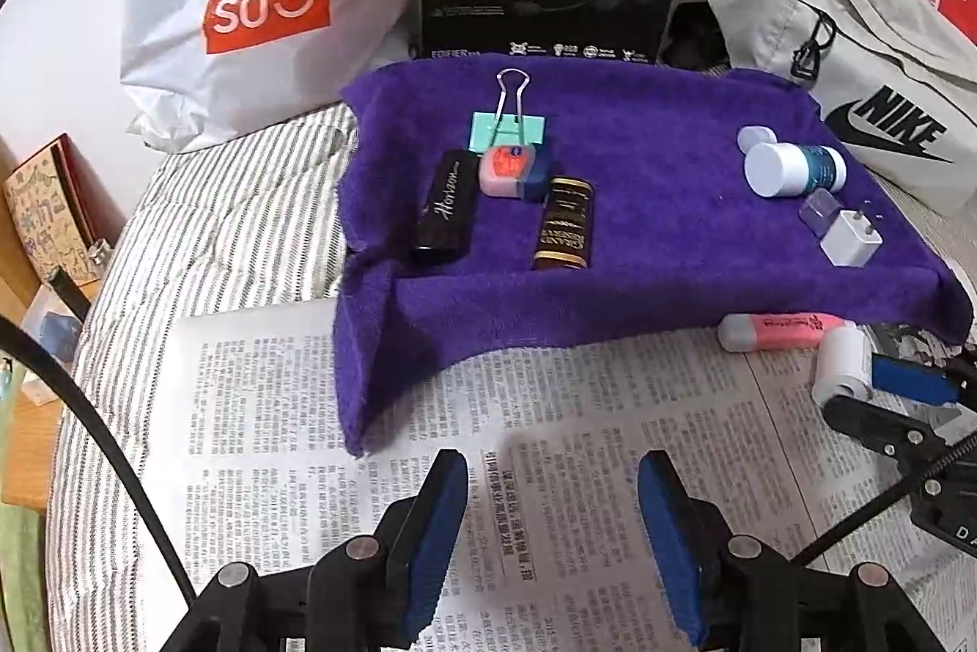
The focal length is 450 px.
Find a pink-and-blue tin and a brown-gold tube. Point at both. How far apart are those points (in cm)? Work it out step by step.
Pink-and-blue tin: pixel (504, 171), depth ≈ 21.1 cm
Brown-gold tube: pixel (563, 223), depth ≈ 20.4 cm
Offset in the image plane ≈ 4.1 cm
Depth offset = 21.1 - 20.4 = 0.7 cm
Straight-line distance = √(offset in the image plane² + depth offset²) = √(4.1² + 0.7²) = 4.2 cm
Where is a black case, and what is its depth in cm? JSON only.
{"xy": [446, 199], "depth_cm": 20.5}
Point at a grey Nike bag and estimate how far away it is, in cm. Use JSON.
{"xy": [875, 72], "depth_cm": 25.2}
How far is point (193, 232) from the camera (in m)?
0.201
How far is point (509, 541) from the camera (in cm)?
14.2
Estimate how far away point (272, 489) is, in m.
0.136
